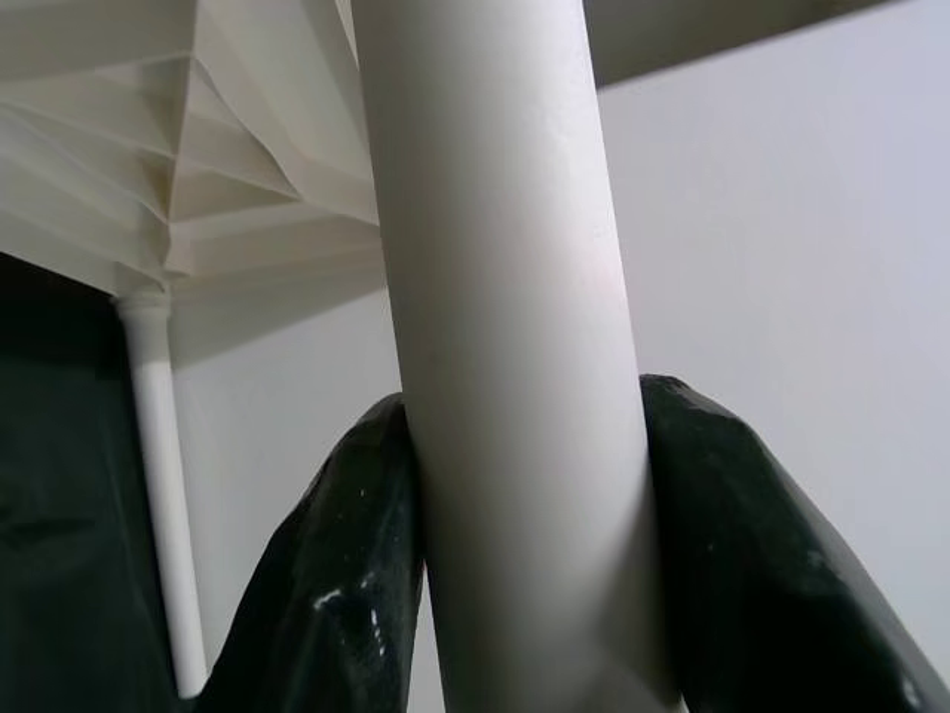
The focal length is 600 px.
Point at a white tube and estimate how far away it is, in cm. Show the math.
Location: (509, 290)
Edge pixels: (401, 365), (631, 334)
Apparent size = √((631 − 401)² + (365 − 334)²) = 232 px
Physical size ≈ 2.9 cm
Depth = focal length × physical size / apparent size = 600 × 2.9 / 232 = 7.5 cm
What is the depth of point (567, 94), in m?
0.073
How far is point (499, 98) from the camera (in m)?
0.070
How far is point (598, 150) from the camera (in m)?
0.078
